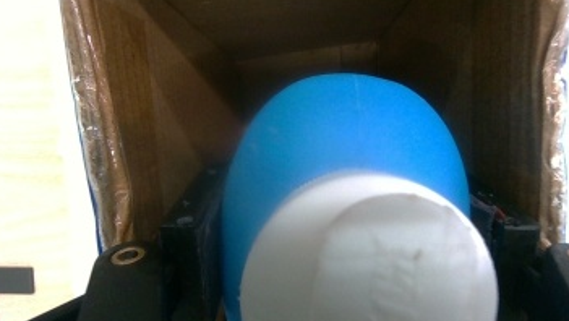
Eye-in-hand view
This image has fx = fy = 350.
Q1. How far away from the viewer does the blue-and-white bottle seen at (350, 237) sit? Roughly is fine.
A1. 0.05 metres

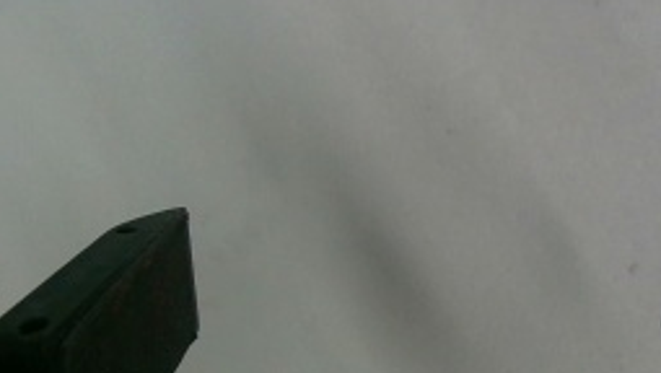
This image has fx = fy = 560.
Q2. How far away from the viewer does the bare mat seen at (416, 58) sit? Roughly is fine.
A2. 0.14 metres

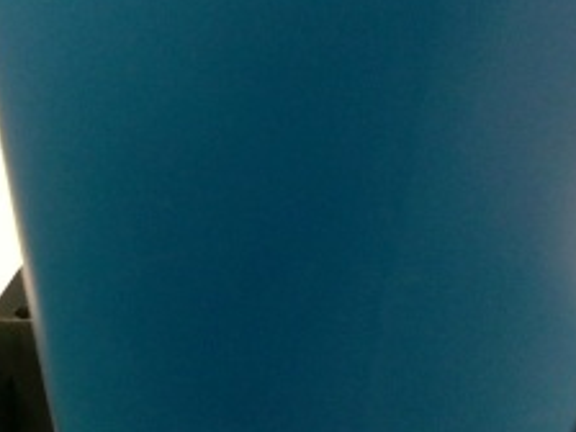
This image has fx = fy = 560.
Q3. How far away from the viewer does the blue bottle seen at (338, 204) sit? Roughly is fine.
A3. 0.04 metres

